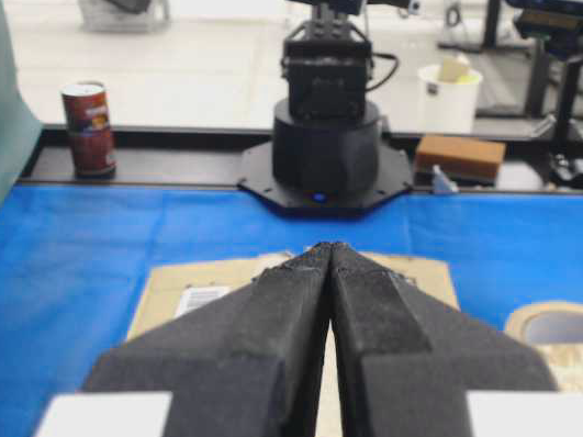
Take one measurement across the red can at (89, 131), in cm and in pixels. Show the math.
Real size: about 4.9 cm
Endpoints: (68, 135), (110, 129)
Size in pixels = sqrt((110 - 68)^2 + (135 - 129)^2) = 42 px
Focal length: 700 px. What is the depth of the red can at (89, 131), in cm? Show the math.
Depth = focal length * real size / size in pixels = 700 * 4.9 / 42 = 81.7 cm
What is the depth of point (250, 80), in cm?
316.3
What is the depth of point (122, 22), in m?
3.721
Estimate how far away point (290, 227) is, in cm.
70.9
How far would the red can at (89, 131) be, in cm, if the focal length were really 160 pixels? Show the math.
Depth = focal length * real size / size in pixels = 160 * 4.9 / 42 = 18.7 cm
